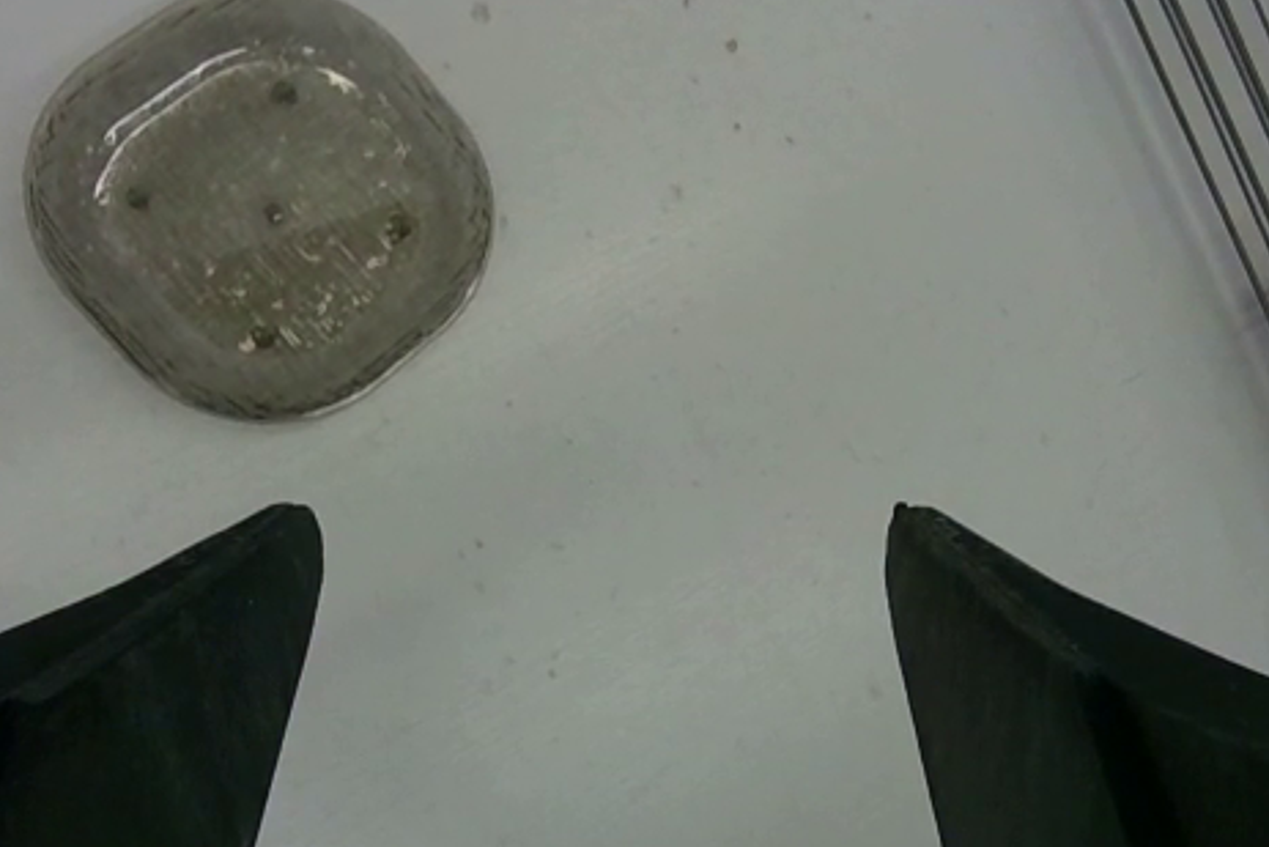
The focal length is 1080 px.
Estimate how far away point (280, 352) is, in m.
0.375
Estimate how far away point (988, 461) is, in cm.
48.6
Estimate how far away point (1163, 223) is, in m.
0.528
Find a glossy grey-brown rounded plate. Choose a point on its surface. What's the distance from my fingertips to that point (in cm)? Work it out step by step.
Where the fingertips would meet: at (598, 532), depth ≈ 14.9 cm
Glossy grey-brown rounded plate: at (259, 193), depth ≈ 37.5 cm
Forward = object depth − fingertip depth = 37.5 − 14.9 = 22.6 cm
Right of the fingertips ≈ -12.8 cm
Down from the fingertips ≈ -9.4 cm
Straight-line distance = √(forward² + right² + down²) = √(22.6² + (-12.8)² + (-9.4)²) = 27.6 cm
